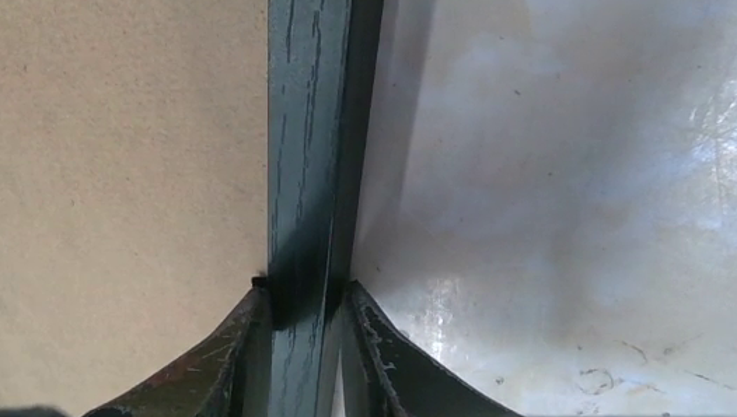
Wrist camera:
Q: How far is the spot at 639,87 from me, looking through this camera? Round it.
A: I'd say 10 cm.
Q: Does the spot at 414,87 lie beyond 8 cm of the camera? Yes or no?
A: Yes
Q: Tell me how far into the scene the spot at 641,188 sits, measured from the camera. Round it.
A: Looks like 11 cm.
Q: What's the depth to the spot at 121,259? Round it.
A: About 18 cm.
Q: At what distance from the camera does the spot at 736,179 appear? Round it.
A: Somewhere near 10 cm.
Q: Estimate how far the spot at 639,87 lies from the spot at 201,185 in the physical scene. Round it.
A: roughly 10 cm
